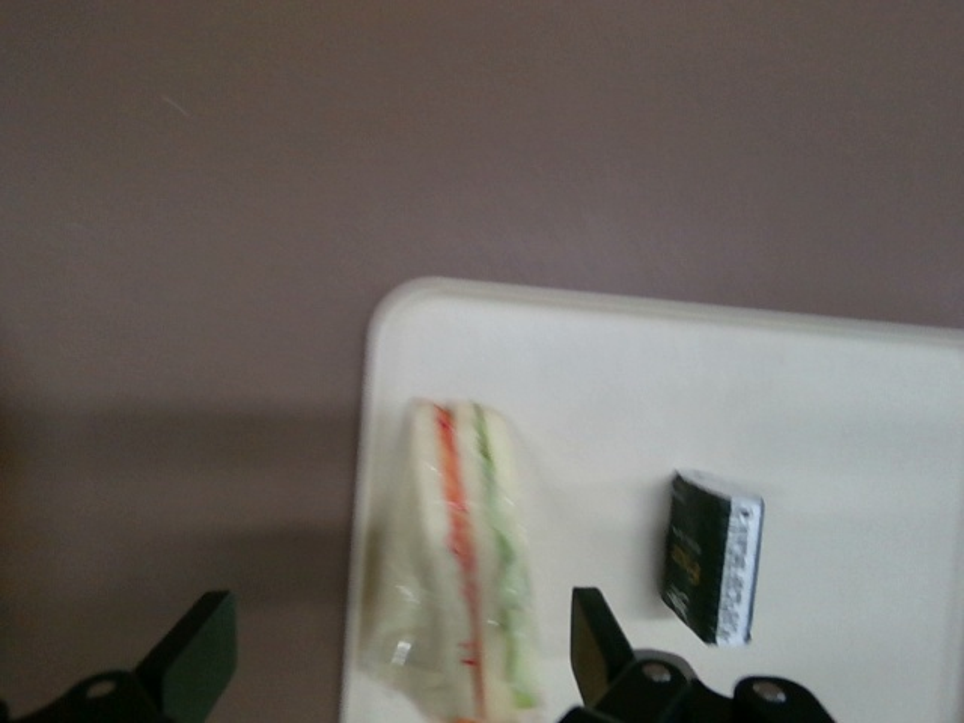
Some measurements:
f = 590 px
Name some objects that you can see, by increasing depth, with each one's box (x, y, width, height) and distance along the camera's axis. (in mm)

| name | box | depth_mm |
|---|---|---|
| wrapped sandwich | [368, 402, 171, 321] | 263 |
| small black box | [661, 470, 103, 176] | 268 |
| white tray | [342, 280, 622, 443] | 335 |

